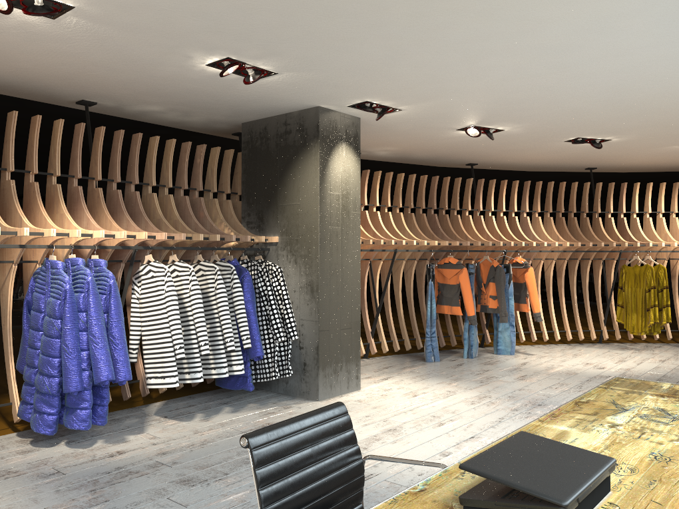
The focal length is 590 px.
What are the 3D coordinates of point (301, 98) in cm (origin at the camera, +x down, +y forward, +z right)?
(-140, 527, -34)

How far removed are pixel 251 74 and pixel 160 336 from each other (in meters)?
2.19

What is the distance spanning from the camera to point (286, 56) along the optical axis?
4.18 meters

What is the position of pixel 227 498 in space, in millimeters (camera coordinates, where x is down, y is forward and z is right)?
(1366, 3326, -628)

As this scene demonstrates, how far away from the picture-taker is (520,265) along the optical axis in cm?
821

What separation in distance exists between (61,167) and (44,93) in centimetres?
560

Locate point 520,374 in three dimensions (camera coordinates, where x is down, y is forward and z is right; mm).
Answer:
(1376, 6808, 2077)

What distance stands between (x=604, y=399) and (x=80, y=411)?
134 inches

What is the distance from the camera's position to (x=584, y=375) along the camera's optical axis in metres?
6.73

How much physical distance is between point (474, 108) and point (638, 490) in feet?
15.1

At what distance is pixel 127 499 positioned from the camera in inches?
131

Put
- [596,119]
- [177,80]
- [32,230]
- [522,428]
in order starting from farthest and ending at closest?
[596,119] → [177,80] → [32,230] → [522,428]

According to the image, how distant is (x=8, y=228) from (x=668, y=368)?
7139mm

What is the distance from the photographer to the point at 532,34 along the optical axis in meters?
3.76

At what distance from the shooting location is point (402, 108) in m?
5.66

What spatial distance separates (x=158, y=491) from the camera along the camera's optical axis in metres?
3.43

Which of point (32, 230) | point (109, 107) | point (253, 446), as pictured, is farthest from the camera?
point (109, 107)

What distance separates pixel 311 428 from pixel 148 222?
13.0ft

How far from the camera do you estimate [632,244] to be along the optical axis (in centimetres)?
862

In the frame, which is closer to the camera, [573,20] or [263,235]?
[573,20]

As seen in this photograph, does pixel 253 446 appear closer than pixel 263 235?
Yes

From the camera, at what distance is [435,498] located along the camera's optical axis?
149 cm

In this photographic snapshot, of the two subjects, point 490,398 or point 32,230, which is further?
point 490,398
